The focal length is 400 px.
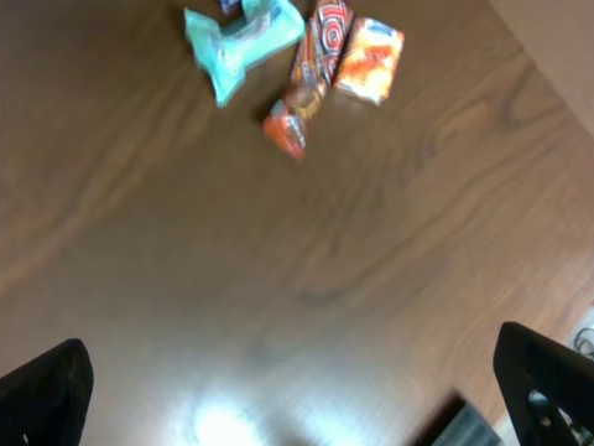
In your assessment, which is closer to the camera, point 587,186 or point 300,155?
point 300,155

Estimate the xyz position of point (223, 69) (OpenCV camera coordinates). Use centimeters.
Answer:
(-6.8, -14.1, 36.6)

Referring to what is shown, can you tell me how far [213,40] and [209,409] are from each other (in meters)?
0.338

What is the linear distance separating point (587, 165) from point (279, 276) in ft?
1.338

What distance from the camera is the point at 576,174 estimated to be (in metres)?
0.497

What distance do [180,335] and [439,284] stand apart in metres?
0.276

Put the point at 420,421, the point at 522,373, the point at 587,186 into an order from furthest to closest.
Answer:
the point at 587,186 → the point at 420,421 → the point at 522,373

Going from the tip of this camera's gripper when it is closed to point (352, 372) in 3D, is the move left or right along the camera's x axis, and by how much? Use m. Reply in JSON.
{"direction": "right", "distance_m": 0.059}

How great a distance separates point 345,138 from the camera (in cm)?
42.5

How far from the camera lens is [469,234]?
0.454 meters

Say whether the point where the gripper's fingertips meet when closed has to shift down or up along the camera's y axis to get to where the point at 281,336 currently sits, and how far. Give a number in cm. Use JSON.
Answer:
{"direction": "down", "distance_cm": 7.7}

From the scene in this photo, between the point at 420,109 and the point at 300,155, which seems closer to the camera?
the point at 300,155

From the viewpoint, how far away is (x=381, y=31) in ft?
1.321

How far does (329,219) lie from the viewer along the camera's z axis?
415 mm

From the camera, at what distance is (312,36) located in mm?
397

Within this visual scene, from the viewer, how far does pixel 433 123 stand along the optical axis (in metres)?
0.451

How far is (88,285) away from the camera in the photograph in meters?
0.354

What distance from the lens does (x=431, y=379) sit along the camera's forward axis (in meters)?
0.432

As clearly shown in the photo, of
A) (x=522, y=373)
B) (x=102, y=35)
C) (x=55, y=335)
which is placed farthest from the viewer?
(x=102, y=35)

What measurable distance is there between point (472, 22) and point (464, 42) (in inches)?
1.10

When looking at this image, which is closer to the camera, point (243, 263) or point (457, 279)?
point (243, 263)

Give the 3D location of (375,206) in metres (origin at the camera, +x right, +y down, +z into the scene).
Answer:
(0.083, -0.018, 0.428)

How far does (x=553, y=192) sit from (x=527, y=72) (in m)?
0.147

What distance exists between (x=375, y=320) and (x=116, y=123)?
0.321 metres

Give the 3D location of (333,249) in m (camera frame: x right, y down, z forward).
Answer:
(0.037, 0.027, 0.414)

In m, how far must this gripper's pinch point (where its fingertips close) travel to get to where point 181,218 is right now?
0.305

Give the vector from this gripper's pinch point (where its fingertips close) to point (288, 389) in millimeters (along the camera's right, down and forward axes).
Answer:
(-4, 129, 298)
